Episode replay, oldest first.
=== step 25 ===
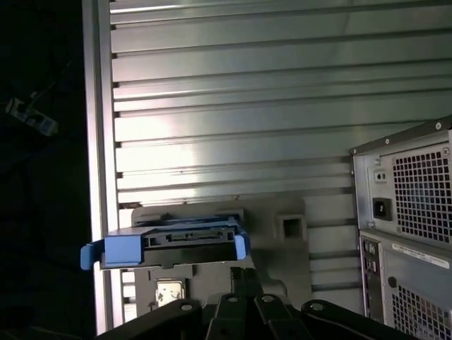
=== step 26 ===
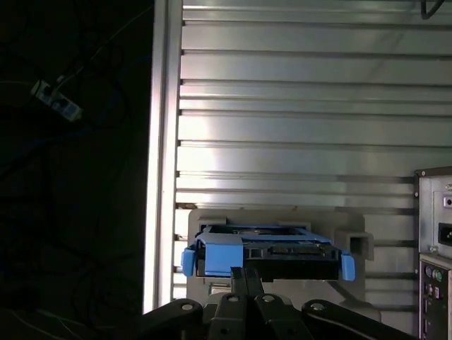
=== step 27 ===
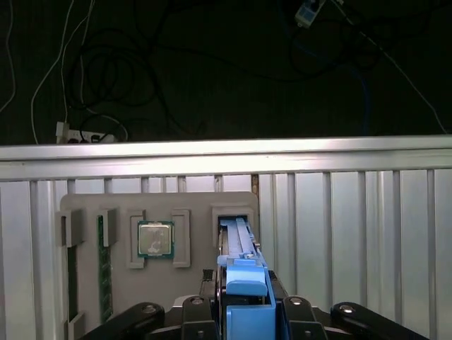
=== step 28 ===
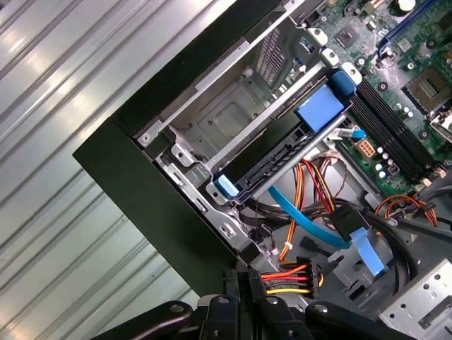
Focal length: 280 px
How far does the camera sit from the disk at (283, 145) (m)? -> 0.195 meters
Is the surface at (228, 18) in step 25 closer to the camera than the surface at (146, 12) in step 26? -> yes
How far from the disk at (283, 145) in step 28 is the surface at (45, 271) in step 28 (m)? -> 0.348 meters
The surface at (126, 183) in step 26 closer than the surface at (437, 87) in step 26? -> no
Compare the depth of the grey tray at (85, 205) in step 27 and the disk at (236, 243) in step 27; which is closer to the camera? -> the disk
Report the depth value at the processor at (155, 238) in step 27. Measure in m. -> 0.281 meters
